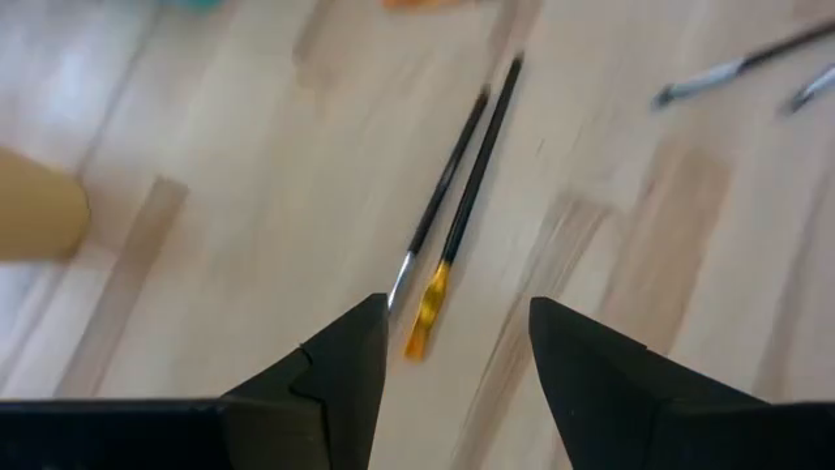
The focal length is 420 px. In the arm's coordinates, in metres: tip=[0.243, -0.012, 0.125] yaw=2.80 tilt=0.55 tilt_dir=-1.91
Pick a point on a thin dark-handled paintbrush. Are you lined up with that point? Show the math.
Thin dark-handled paintbrush: pixel (465, 137)
Going straight down, the gripper lands at: (442, 318)
Error right in the picture ≈ 0.014 m
Error up in the picture ≈ 0.101 m
Picture right, in the arm's axes = (cos(yaw), sin(yaw)) = (cos(2.80), sin(2.80)) = (-0.942, 0.335)
Picture up, in the arm's axes = (-sin(yaw), cos(yaw)) = (-0.335, -0.942)
Move = error right × picture right + error up × picture up = 0.014 × (-0.942, 0.335) + 0.101 × (-0.335, -0.942) = (-0.047, -0.090) m
New position = tip + move = (0.243, -0.012) + (-0.047, -0.090) = (0.196, -0.102) m
Length of the move = √((-0.047)² + (-0.090)²) = 0.102 m
Lined up (within 0.02 m)? 0.102 ≥ 0.02, so no
